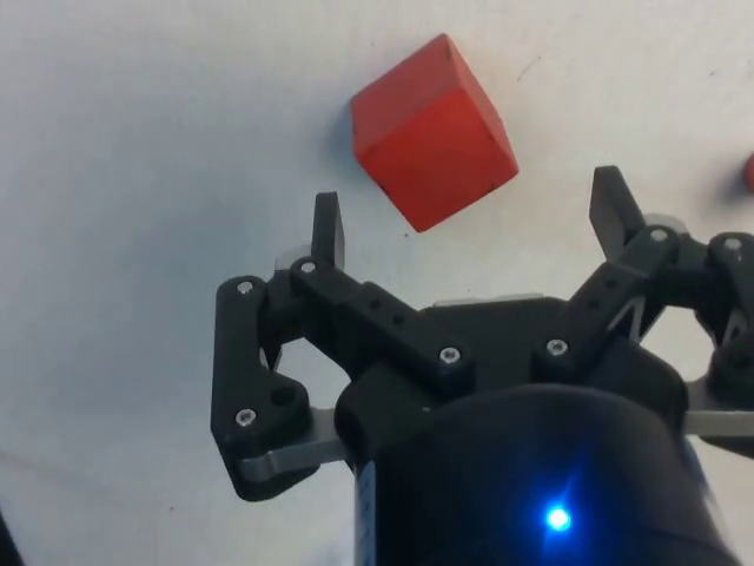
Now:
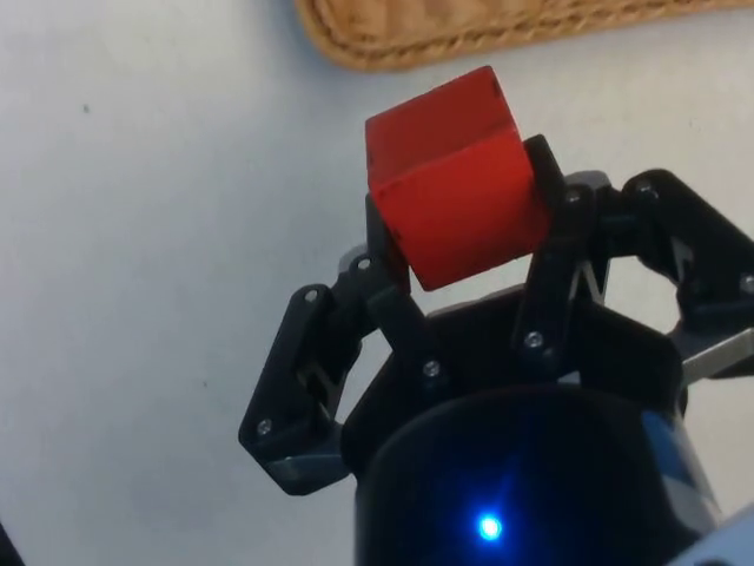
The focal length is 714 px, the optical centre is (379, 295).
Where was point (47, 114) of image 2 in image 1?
out of view
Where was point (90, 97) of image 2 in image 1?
out of view
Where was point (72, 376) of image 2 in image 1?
out of view
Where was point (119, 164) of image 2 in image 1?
out of view
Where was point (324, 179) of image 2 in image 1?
out of view
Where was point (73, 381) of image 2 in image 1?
out of view
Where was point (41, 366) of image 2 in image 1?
out of view
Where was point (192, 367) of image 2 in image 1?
out of view
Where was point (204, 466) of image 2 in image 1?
[191, 58]
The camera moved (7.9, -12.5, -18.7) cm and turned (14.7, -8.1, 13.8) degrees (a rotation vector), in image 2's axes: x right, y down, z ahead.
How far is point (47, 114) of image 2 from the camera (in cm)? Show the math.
Same point in image 1: out of view, so can't triangulate
Depth: about 40.3 cm
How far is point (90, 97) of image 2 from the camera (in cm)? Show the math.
Same point in image 1: out of view, so can't triangulate
Depth: about 40.0 cm
